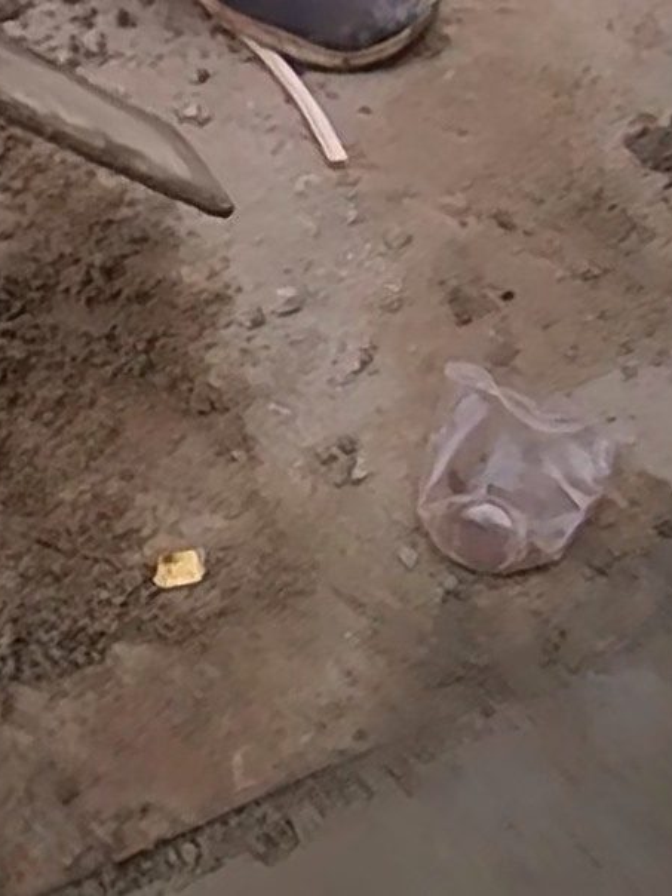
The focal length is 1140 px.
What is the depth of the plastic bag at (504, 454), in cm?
53.4
